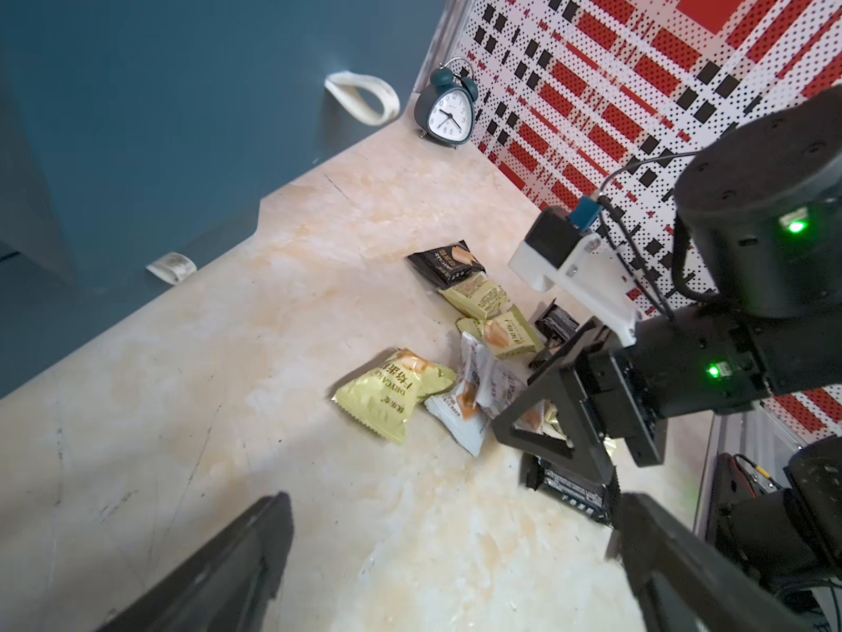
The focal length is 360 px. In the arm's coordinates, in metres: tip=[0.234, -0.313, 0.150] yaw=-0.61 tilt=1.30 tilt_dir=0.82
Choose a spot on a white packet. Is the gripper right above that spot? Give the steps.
White packet: at (452, 406)
Spot straight below the gripper: (333, 604)
Error right in the picture: about 0.057 m
Error up in the picture: about 0.112 m
Picture right, in the arm's axes = (cos(yaw), sin(yaw)) = (cos(-0.61), sin(-0.61)) = (0.820, -0.573)
Picture up, in the arm's axes = (-sin(yaw), cos(yaw)) = (0.573, 0.820)
Move = error right * picture right + error up * picture up = 0.057 * (0.820, -0.573) + 0.112 * (0.573, 0.820) = (0.111, 0.059) m
Target = tip + move = (0.234, -0.313) + (0.111, 0.059) = (0.345, -0.254) m
Distance to move = sqrt(0.111^2 + 0.059^2) = 0.126 m
Lined up (within 0.02 m)? 0.126 >= 0.02, so no
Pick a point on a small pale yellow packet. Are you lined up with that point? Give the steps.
Small pale yellow packet: at (480, 297)
Spot straight below the gripper: (333, 604)
Error right in the picture: about 0.082 m
Error up in the picture: about 0.225 m
Picture right, in the arm's axes = (cos(yaw), sin(yaw)) = (cos(-0.61), sin(-0.61)) = (0.820, -0.573)
Picture up, in the arm's axes = (-sin(yaw), cos(yaw)) = (0.573, 0.820)
Move = error right * picture right + error up * picture up = 0.082 * (0.820, -0.573) + 0.225 * (0.573, 0.820) = (0.196, 0.138) m
Target = tip + move = (0.234, -0.313) + (0.196, 0.138) = (0.430, -0.175) m
Distance to move = sqrt(0.196^2 + 0.138^2) = 0.240 m
Lined up (within 0.02 m)? 0.240 >= 0.02, so no
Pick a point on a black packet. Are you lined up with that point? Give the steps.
Black packet: at (444, 264)
Spot straight below the gripper: (333, 604)
Error right in the picture: about 0.048 m
Error up in the picture: about 0.267 m
Picture right, in the arm's axes = (cos(yaw), sin(yaw)) = (cos(-0.61), sin(-0.61)) = (0.820, -0.573)
Picture up, in the arm's axes = (-sin(yaw), cos(yaw)) = (0.573, 0.820)
Move = error right * picture right + error up * picture up = 0.048 * (0.820, -0.573) + 0.267 * (0.573, 0.820) = (0.192, 0.191) m
Target = tip + move = (0.234, -0.313) + (0.192, 0.191) = (0.426, -0.122) m
Distance to move = sqrt(0.192^2 + 0.191^2) = 0.271 m
Lined up (within 0.02 m)? 0.271 >= 0.02, so no
